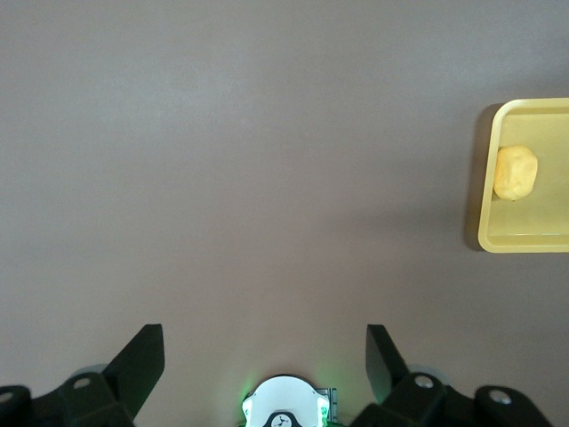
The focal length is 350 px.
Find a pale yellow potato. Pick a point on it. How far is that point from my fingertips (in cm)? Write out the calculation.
Where the fingertips would meet: at (265, 347), depth ≈ 16.4 cm
Pale yellow potato: at (516, 162), depth ≈ 56.4 cm
Ahead = object depth - fingertip depth = 56.4 - 16.4 = 40.0 cm
Right of the fingertips ≈ 39.0 cm
Down from the fingertips ≈ -15.3 cm
Total distance = sqrt(ahead^2 + right^2 + down^2) = sqrt(40.0^2 + 39.0^2 + (-15.3)^2) = 57.9 cm
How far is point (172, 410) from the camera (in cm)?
76.4
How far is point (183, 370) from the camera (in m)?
0.735
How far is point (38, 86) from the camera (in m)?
0.600
